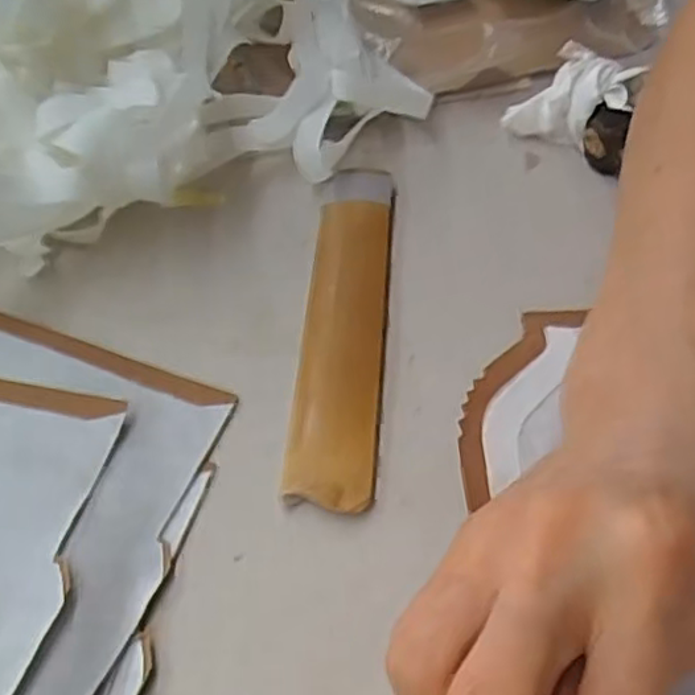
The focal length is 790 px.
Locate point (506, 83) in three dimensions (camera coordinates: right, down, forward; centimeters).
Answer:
(8.4, -14.0, 41.8)

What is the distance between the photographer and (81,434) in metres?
0.268

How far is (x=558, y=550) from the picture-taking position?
181 mm

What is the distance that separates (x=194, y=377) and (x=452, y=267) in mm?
121

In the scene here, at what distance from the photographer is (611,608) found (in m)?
0.176

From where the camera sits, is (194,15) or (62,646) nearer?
(62,646)

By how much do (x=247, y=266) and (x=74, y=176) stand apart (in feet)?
0.258

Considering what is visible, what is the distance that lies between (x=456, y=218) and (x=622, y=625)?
223 millimetres

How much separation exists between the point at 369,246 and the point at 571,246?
9.1 cm

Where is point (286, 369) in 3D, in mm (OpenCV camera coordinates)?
(-24, 8, 304)

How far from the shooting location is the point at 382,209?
0.350 m

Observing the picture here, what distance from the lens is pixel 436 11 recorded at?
1.475ft

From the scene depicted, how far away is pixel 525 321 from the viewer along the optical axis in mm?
310

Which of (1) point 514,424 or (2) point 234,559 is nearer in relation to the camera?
(2) point 234,559

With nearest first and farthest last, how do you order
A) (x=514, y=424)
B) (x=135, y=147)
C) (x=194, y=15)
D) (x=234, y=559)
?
(x=234, y=559) → (x=514, y=424) → (x=135, y=147) → (x=194, y=15)

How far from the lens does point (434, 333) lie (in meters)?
0.310

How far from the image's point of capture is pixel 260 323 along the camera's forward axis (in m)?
0.319

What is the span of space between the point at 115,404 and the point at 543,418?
5.91 inches

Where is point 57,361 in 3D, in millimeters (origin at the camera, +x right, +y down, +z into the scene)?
(-108, 5, 294)

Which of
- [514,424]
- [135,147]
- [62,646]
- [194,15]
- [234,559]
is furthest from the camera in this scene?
[194,15]

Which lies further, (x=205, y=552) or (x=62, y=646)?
(x=205, y=552)

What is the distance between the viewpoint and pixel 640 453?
0.205 metres

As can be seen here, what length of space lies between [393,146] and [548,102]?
77 millimetres
